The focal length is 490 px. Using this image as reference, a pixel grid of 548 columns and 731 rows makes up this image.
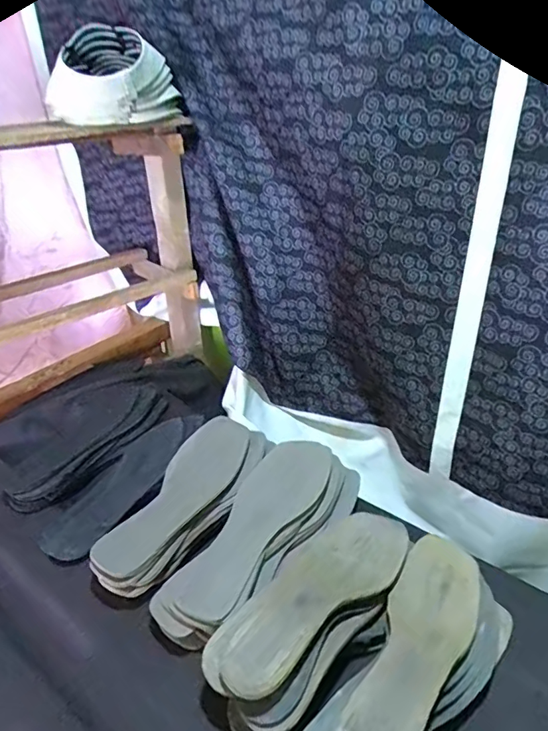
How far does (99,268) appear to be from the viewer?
971mm

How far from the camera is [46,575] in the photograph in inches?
21.25

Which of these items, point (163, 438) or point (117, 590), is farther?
point (163, 438)

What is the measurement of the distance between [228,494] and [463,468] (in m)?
0.338

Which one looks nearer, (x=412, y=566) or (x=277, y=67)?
(x=412, y=566)

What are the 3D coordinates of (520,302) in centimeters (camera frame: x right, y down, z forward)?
(29.0, -7.4, 57.0)

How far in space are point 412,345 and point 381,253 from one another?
0.133m

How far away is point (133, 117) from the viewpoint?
0.698 metres

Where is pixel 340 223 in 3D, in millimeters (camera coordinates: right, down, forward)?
(93, -199, 682)

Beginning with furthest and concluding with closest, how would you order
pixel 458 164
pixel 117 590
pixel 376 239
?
1. pixel 376 239
2. pixel 458 164
3. pixel 117 590

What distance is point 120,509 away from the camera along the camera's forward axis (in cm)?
60.5

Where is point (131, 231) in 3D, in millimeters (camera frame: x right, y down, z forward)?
(-312, -295, 1065)

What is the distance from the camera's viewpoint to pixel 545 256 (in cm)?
53.9

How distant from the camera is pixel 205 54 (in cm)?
76.6

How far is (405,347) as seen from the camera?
2.213ft

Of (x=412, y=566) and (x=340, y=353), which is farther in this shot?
(x=340, y=353)

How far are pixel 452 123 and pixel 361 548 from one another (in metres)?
0.481

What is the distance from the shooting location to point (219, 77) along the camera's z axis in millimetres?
772

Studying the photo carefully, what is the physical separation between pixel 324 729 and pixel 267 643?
7.4 cm

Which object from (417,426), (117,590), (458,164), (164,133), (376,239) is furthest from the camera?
(164,133)

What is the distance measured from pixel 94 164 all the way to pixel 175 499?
32.14 inches

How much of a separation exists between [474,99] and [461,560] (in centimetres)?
49.4

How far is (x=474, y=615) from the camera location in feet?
1.480
